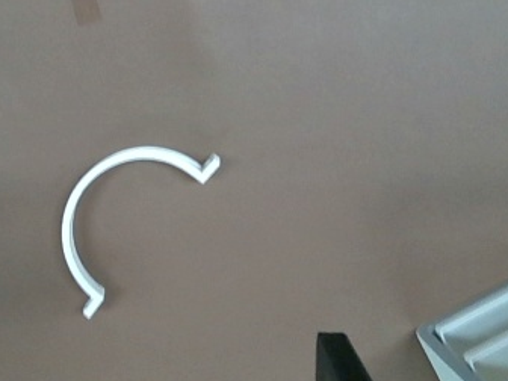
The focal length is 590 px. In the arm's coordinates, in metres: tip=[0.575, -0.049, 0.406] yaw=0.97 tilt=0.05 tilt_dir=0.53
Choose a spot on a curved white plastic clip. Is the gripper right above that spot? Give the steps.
Curved white plastic clip: pixel (164, 156)
Where the gripper would land: (155, 145)
Gap right in the image ≈ 0.008 m
Gap up in the image ≈ -0.009 m
Image right, in the arm's axes = (cos(yaw), sin(yaw)) = (cos(0.97), sin(0.97)) = (0.565, 0.825)
Image up, in the arm's axes = (-sin(yaw), cos(yaw)) = (-0.825, 0.565)
Move = gap right × image right + gap up × image up = 0.008 × (0.565, 0.825) + (-0.009) × (-0.825, 0.565) = (0.012, 0.002) m
New position = tip + move = (0.575, -0.049) + (0.012, 0.002) = (0.587, -0.047) m
Length of the move = √(0.012² + 0.002²) = 0.012 m
Lined up (within 0.02 m)? 0.012 < 0.02, so yes
